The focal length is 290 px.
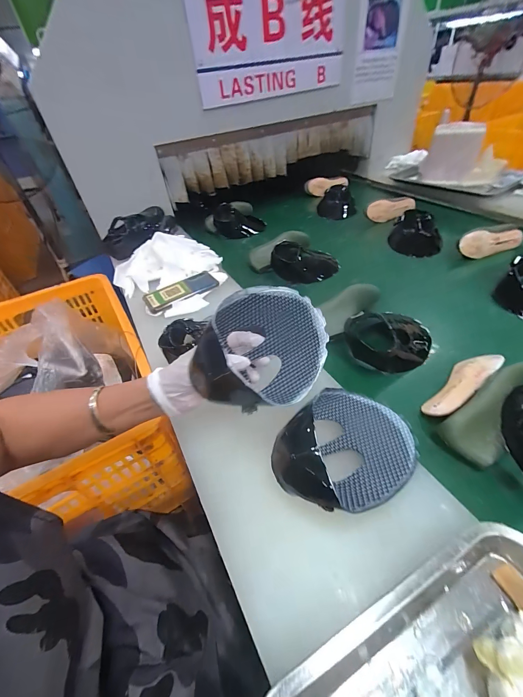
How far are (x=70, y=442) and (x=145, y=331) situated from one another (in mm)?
396

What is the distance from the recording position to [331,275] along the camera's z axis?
2.410 feet

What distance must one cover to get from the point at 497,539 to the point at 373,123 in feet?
4.189

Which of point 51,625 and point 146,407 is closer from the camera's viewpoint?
point 51,625

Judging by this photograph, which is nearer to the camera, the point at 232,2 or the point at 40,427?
the point at 40,427

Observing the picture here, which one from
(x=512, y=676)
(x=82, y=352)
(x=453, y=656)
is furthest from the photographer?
(x=82, y=352)

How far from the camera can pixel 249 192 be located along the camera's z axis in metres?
1.081

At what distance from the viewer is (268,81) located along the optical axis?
82.2cm

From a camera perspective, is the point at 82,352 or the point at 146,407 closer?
the point at 146,407

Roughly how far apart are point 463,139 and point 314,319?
869mm

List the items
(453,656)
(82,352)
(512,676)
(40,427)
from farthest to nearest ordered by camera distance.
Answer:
1. (82,352)
2. (40,427)
3. (453,656)
4. (512,676)

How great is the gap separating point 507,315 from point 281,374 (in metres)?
0.526

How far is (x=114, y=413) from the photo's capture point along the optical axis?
326mm

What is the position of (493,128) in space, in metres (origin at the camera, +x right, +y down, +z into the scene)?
(1.093, -1.035, 1.356)

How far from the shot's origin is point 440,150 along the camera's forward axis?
34.58 inches

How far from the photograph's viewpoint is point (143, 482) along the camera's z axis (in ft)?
1.727

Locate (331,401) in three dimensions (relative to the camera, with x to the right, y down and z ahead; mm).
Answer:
(96, 72, 393)

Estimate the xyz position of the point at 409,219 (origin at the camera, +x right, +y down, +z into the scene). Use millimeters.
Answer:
(418, -364, 814)

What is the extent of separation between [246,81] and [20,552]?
3.474 ft

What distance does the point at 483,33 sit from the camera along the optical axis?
1.588 meters

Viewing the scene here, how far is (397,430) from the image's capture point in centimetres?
37.5

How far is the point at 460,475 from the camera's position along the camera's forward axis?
1.258 ft

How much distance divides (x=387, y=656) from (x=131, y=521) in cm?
35.5
